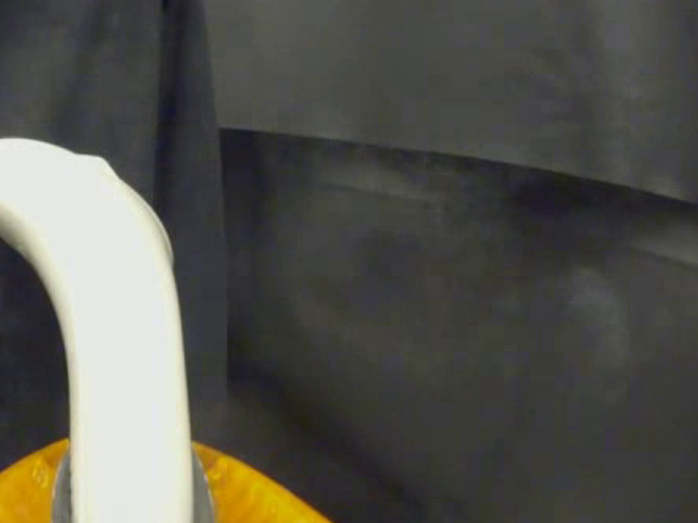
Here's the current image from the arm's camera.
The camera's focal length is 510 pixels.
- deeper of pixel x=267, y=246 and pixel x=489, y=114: pixel x=267, y=246
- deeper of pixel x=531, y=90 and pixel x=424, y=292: pixel x=424, y=292
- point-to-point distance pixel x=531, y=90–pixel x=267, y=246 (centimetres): 31.0
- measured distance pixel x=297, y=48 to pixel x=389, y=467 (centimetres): 49.3
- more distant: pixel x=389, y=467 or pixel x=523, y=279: pixel x=389, y=467
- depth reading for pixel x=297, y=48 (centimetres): 45.2
